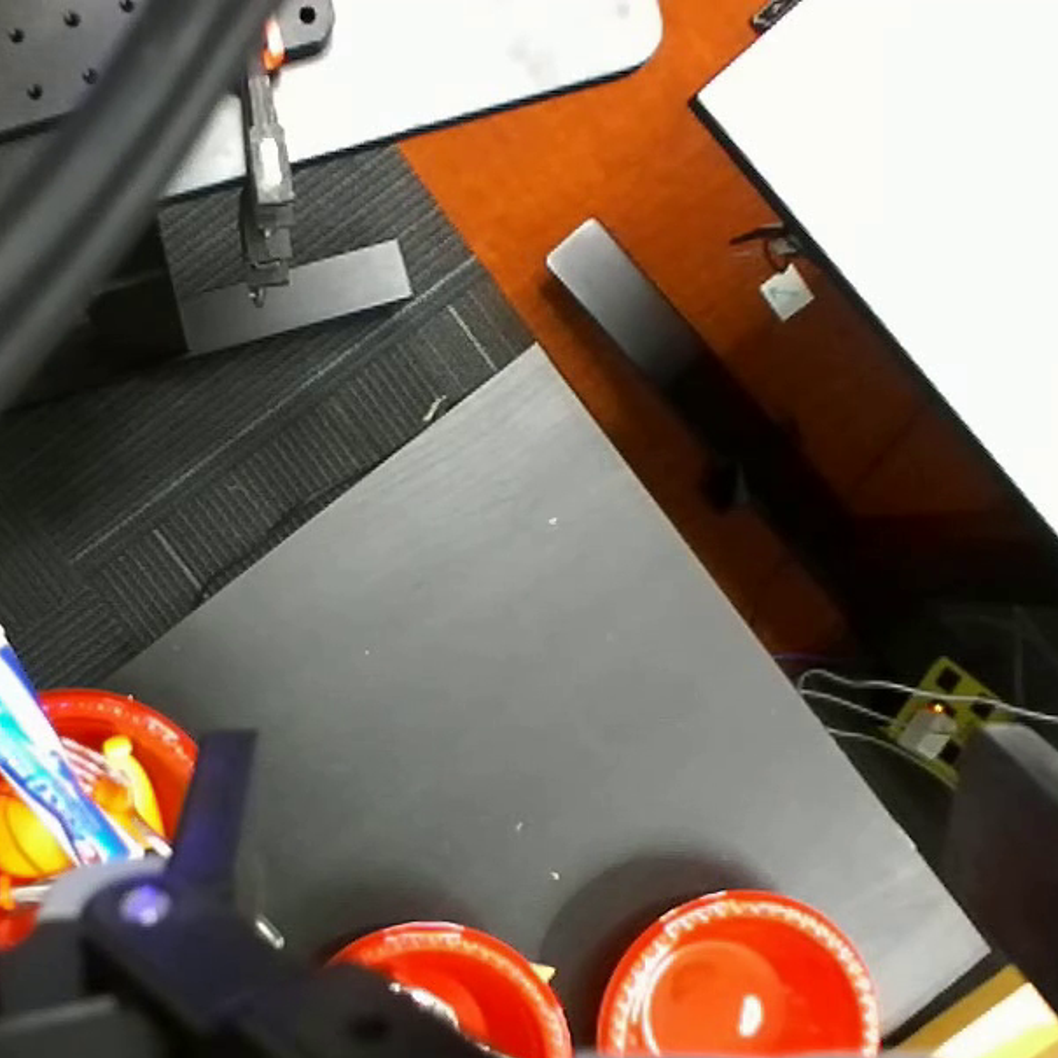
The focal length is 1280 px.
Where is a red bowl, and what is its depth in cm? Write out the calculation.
Location: (744, 981)
Edges: (614, 974), (868, 974)
Size in pixels = 868 - 614 = 254 px
Real size ≈ 16.0 cm
Distance = focal length · real size / size in pixels = 1280 · 16.0 / 254 = 80.6 cm
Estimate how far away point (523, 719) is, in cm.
80.9
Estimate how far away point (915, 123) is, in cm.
91.9
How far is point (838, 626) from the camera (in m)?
1.550
